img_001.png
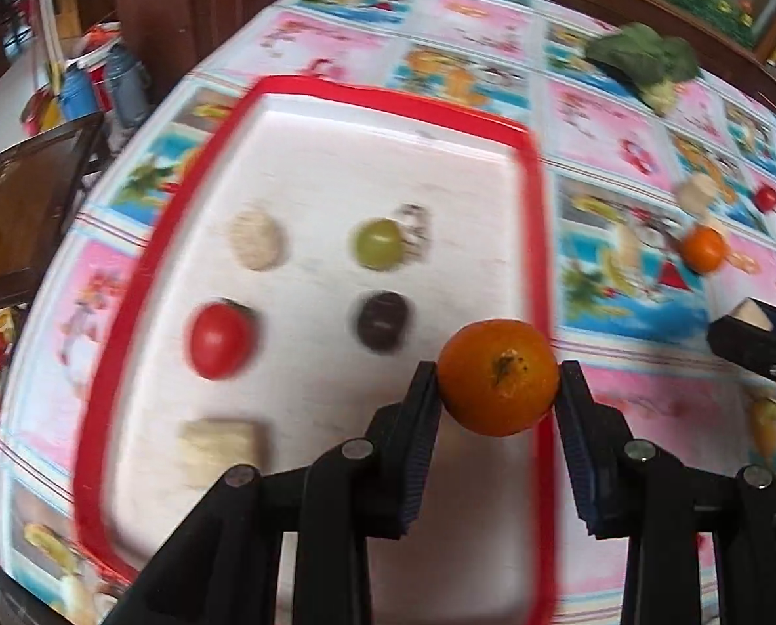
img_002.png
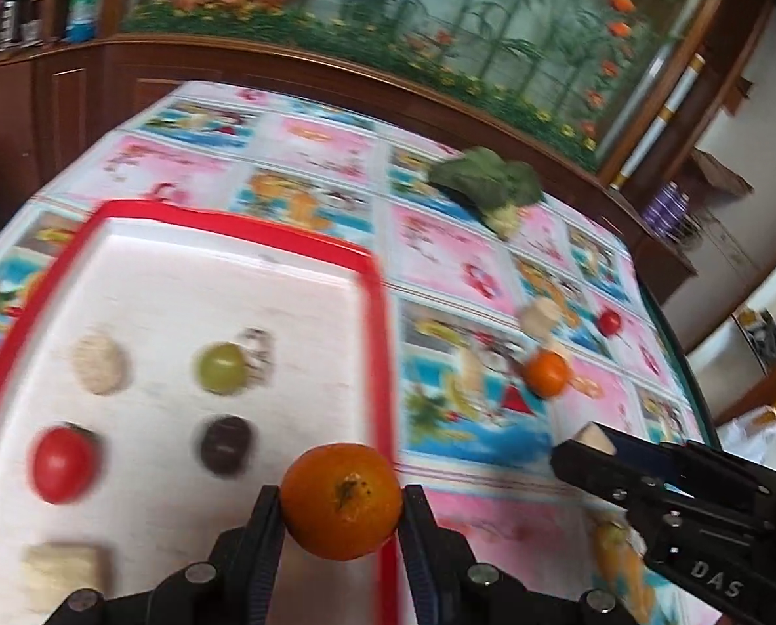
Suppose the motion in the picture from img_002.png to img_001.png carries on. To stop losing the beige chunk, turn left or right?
right

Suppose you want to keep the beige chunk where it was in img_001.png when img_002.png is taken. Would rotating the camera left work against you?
no

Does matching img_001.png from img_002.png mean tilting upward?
no

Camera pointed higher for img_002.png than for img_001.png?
yes

